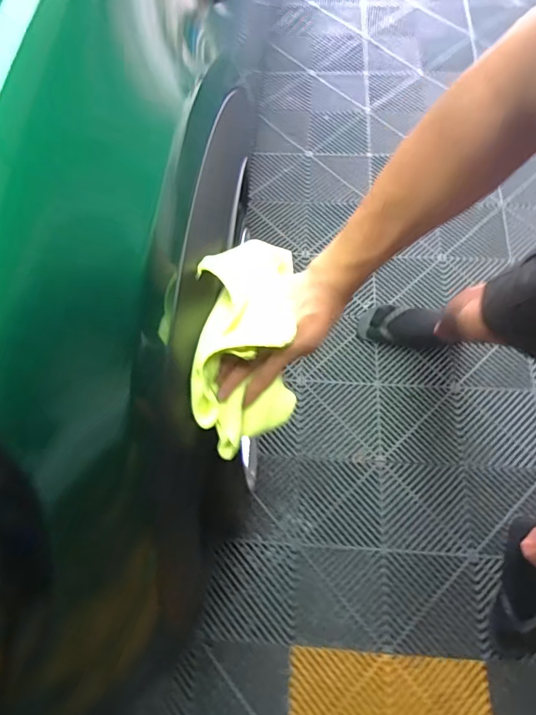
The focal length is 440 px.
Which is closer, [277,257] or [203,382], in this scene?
[203,382]

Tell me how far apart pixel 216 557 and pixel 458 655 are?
1.832 ft

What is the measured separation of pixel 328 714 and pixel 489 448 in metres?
0.69

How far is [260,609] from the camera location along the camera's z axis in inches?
38.74

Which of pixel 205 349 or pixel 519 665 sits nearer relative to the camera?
pixel 205 349

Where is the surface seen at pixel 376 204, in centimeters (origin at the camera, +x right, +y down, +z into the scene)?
(9.7, -13.7, 39.7)

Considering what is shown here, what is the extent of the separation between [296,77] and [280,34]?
0.595ft

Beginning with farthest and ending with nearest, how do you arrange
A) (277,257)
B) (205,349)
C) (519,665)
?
(519,665) → (277,257) → (205,349)

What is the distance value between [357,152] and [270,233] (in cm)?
44.7

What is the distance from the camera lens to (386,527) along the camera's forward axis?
1042 millimetres

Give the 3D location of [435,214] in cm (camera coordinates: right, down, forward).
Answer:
(14.4, -12.3, 38.1)

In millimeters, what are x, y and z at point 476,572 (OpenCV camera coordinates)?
(472, 487, 1001)

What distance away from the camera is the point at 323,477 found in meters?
1.09

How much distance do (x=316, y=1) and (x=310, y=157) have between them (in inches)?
33.21

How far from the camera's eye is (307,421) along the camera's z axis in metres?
1.15

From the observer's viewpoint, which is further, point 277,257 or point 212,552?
point 212,552

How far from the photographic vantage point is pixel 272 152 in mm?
1488

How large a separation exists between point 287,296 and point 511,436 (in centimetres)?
90.7

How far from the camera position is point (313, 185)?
1447mm

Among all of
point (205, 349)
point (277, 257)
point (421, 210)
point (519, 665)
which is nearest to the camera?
point (421, 210)

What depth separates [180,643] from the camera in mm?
963

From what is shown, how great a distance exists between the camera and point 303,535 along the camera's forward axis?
1.04 meters

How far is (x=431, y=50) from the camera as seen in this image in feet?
5.52
